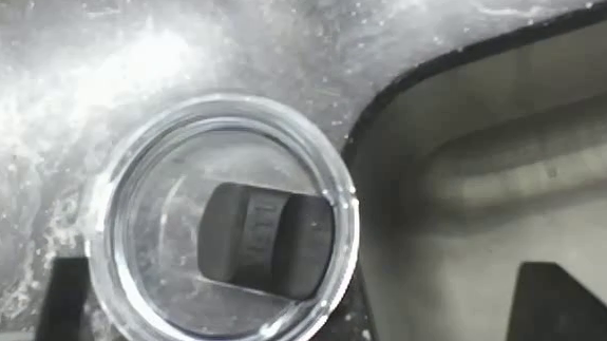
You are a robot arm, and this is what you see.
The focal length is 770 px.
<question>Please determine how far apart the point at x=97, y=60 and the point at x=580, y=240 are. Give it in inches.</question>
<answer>8.6</answer>
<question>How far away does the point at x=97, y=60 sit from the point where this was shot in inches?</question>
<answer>11.1</answer>
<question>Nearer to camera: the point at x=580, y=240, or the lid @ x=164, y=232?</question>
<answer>lid @ x=164, y=232</answer>
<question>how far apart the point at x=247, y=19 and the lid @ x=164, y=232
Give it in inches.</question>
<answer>3.1</answer>
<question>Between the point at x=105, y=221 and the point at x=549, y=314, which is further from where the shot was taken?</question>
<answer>point at x=105, y=221</answer>
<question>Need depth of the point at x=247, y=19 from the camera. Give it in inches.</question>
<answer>10.5</answer>
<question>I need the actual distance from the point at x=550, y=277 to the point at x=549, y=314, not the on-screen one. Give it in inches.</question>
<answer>0.3</answer>
